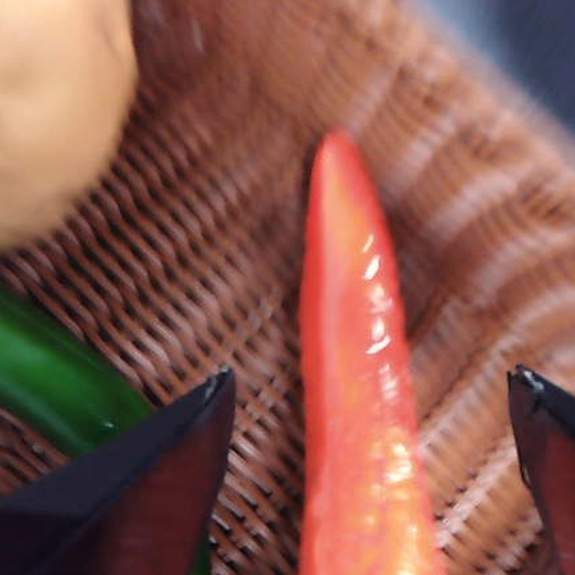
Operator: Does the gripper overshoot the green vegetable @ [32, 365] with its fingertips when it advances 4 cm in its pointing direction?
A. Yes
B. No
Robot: A
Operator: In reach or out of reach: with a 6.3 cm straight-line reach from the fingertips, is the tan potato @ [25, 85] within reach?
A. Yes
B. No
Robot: B
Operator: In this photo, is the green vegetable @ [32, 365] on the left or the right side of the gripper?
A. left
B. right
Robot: A
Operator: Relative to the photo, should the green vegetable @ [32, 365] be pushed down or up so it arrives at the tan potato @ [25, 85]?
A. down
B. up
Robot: B
